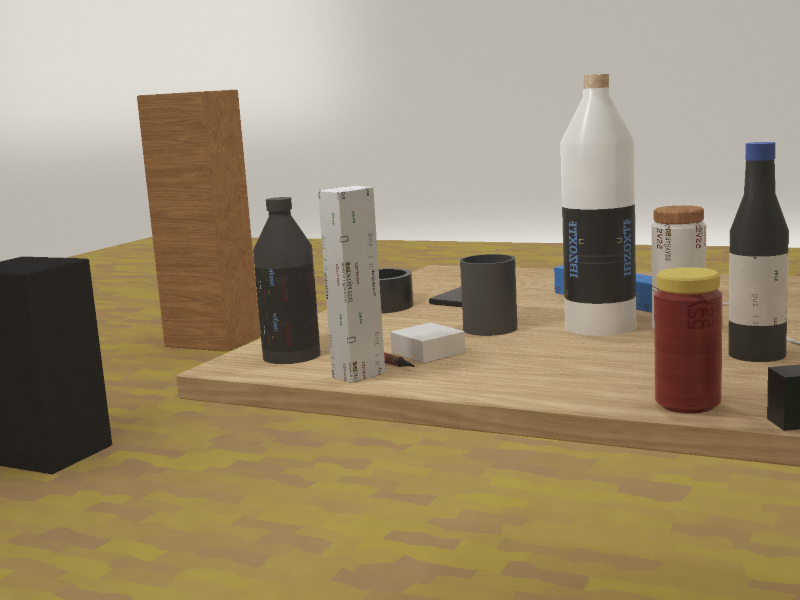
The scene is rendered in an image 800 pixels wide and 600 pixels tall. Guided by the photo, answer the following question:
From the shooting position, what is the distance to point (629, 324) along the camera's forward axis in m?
1.24

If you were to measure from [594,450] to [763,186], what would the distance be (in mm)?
1755

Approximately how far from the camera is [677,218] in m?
1.17

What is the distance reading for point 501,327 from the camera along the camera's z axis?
1.26 m

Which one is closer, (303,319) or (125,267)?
(303,319)

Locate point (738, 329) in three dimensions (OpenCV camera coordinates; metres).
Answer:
(0.365, 0.032, 1.089)

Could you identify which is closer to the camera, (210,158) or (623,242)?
(623,242)

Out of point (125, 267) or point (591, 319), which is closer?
point (591, 319)

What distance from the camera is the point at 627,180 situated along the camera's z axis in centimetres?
119.9

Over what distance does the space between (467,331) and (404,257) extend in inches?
182.12

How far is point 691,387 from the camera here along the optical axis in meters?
0.93

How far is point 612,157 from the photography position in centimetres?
118.4

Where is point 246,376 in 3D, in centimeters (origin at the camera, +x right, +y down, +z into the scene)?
(-17.4, 8.7, 114.7)

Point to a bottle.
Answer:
(598,216)

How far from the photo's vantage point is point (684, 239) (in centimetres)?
117.4

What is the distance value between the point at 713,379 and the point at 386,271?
2.134 ft

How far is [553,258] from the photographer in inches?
219.52

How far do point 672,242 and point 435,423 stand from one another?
373 millimetres
